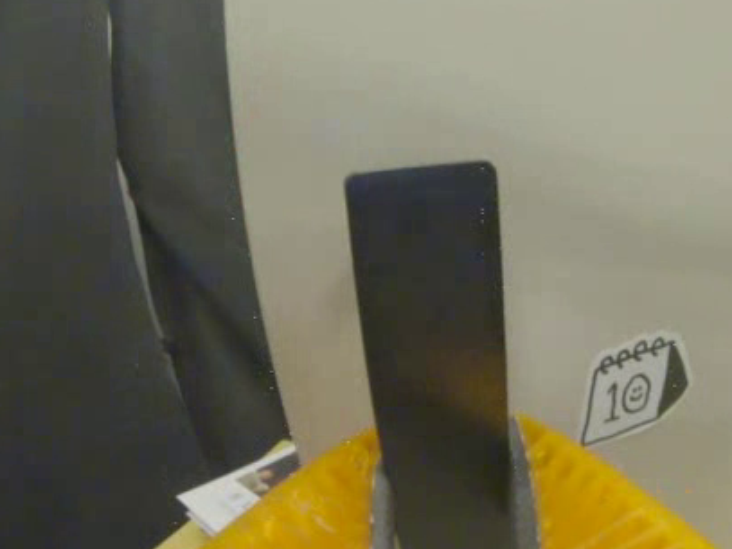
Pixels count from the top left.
I want to know how far the shoe cabinet door at pixel <608, 137> is from the camera.
(A) 0.103m
(B) 0.157m
(B) 0.157m
How far does the point at <619, 225> lie from the point of view of this shot?
(A) 0.117m
(B) 0.166m
(B) 0.166m
Between the point at <666, 265> and the point at <412, 150>, which is at greater depth?
(A) the point at <666, 265>
(B) the point at <412, 150>
(A) the point at <666, 265>
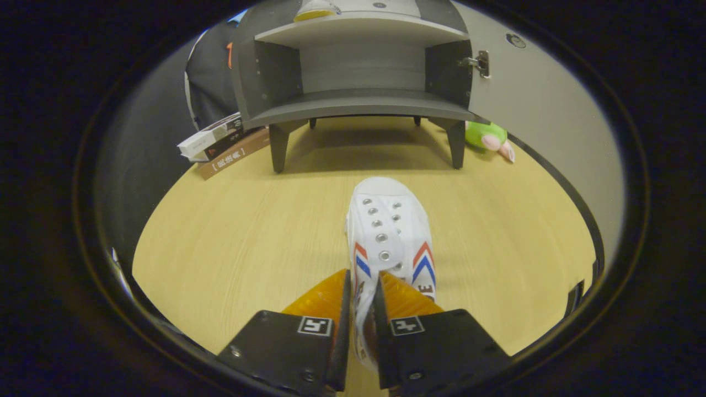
I want to know how far the point at <338, 177> is from the camera.
(A) 0.302m
(B) 0.205m
(A) 0.302m
How far does the point at <291, 238> lie from the point of view of this shot?
(A) 0.201m
(B) 0.065m
(C) 0.114m
(A) 0.201m
Between the point at <486, 110> and the point at <379, 145>, which is at greater depth?
(A) the point at <379, 145>
(B) the point at <486, 110>
(A) the point at <379, 145>
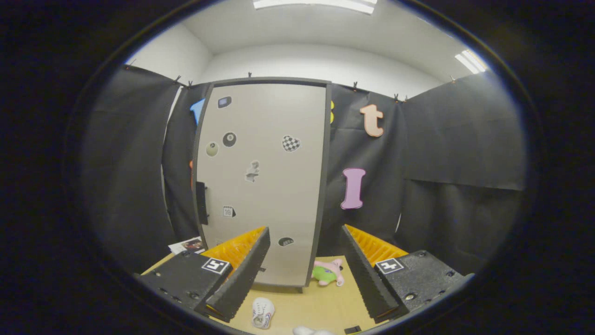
I want to know how far the dark handle at pixel <201, 203> is from the camera.
(A) 0.964m
(B) 0.355m
(C) 0.216m
(D) 0.585m
(B) 0.355m
How far does the shoe cabinet at pixel <265, 182> lie from the point of view of this shot?
(A) 0.394m
(B) 0.590m
(A) 0.394m
Between the point at <240, 87> and the point at <380, 144>, which is at greater depth?
(A) the point at <380, 144>
(B) the point at <240, 87>
(A) the point at <380, 144>
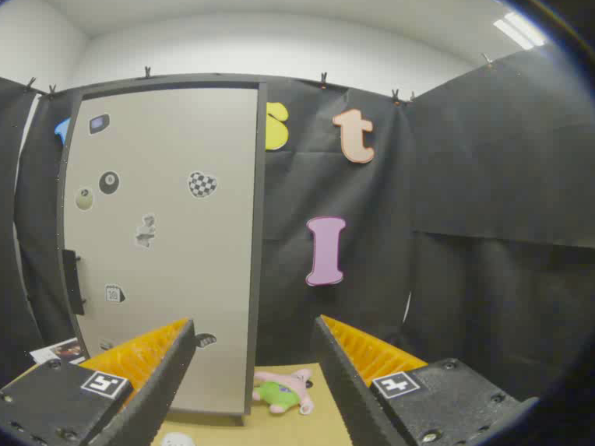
I want to know how far the cabinet door at pixel <163, 244> is from the camera.
(A) 0.206m
(B) 0.111m
(C) 0.380m
(D) 0.704m
(C) 0.380m
How far does the dark handle at pixel <73, 281> lie from the point of view of this shot?
(A) 0.307m
(B) 0.140m
(A) 0.307m
Between the shoe cabinet at pixel <253, 173> and the point at <398, 264>, which is at greater depth?
(A) the point at <398, 264>
(B) the shoe cabinet at pixel <253, 173>
(A) the point at <398, 264>
